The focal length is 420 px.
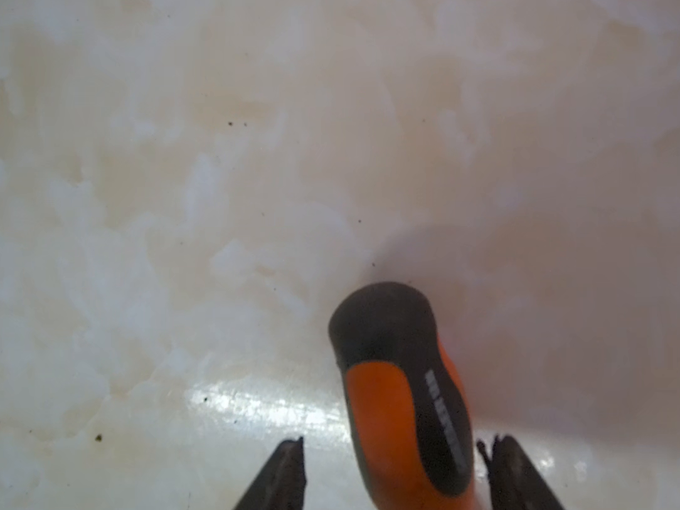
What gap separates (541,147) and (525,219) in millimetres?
19

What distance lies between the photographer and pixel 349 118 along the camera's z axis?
0.391 ft

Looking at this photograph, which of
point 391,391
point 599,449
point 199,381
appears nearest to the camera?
point 391,391

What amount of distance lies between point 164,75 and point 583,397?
0.150m

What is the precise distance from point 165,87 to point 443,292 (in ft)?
0.330

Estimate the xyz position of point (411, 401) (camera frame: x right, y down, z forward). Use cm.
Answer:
(1.6, 3.0, 9.3)

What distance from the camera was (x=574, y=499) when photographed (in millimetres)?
118

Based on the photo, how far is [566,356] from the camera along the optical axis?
0.113 meters

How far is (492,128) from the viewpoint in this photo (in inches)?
4.32

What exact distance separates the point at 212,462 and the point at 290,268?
66 mm

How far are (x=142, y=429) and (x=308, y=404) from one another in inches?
2.26

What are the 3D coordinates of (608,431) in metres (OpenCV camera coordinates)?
(0.076, 0.046, 0.113)

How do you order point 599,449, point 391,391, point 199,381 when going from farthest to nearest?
point 199,381
point 599,449
point 391,391

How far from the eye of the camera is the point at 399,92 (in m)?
0.115

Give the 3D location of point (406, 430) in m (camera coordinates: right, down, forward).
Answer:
(0.015, 0.035, 0.092)

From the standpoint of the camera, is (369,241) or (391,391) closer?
(391,391)

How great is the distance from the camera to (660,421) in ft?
0.357

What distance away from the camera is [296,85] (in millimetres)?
122

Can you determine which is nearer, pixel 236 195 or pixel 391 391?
pixel 391 391

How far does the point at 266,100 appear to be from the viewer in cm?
12.4

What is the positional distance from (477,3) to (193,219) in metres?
0.101

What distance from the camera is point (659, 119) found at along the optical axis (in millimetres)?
98

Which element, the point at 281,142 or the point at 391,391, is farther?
the point at 281,142
